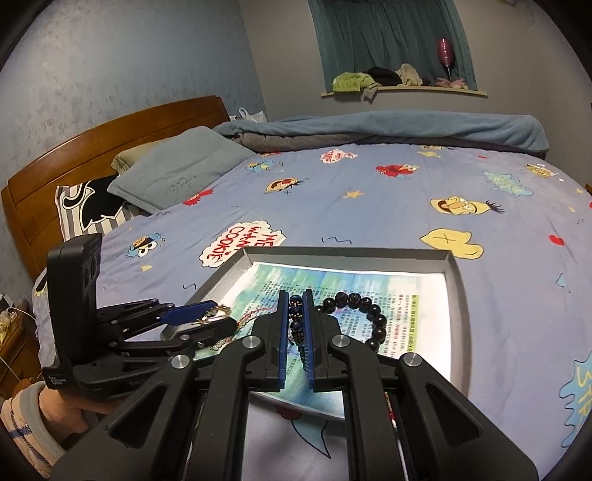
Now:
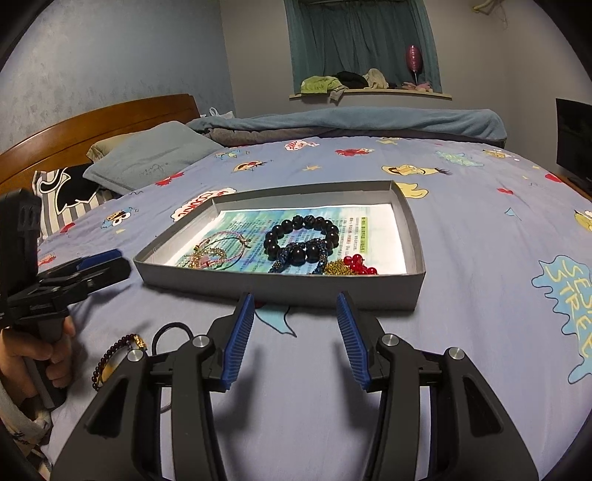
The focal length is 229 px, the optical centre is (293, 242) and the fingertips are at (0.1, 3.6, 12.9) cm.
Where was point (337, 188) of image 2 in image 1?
[386, 255]
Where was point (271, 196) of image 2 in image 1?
[311, 255]
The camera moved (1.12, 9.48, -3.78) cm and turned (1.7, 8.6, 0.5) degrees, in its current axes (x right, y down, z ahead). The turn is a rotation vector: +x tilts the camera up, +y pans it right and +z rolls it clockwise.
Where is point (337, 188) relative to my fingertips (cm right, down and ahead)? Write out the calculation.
In image 1: (386, 255)
Lens distortion: small
With the camera's turn undone = (386, 255) rotated by (-1.7, -8.6, -0.5) degrees = (348, 260)
Disparity in y = 260 - 188 = 72 px
Pixels from centre = 260 - 242 = 18 px
Depth = (focal length * move down - pixels from centre * move ahead) / disparity = (229 * 9.48 - 18 * (-3.78)) / 72 = (2170.92 - (-68.04)) / 72 = 2238.96 / 72 = 31.1 cm
Right of the camera: about 6.2 cm
Down from the camera: about -7.6 cm
From the fingertips = (right, down, depth) - fingertips = (6.2, -7.6, 31.1) - (0.1, 3.6, 12.9) = (6.1, -11.2, 18.2) cm
Between the fingers? no
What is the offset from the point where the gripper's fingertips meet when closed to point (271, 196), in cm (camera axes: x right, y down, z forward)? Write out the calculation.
In image 1: (311, 255)
Lens distortion: small
With the camera's turn undone = (311, 255) rotated by (-1.7, -8.6, -0.5) degrees = (277, 262)
Disparity in y = 262 - 196 = 66 px
Pixels from centre = 262 - 242 = 20 px
Depth = (focal length * move down - pixels from centre * move ahead) / disparity = (229 * 9.48 - 20 * (-3.78)) / 66 = (2170.92 - (-75.6)) / 66 = 2246.52 / 66 = 34.0 cm
Right of the camera: about -3.3 cm
Down from the camera: about -7.1 cm
From the fingertips = (right, down, depth) - fingertips = (-3.3, -7.1, 34.0) - (0.1, 3.6, 12.9) = (-3.4, -10.7, 21.1) cm
Between the fingers? no
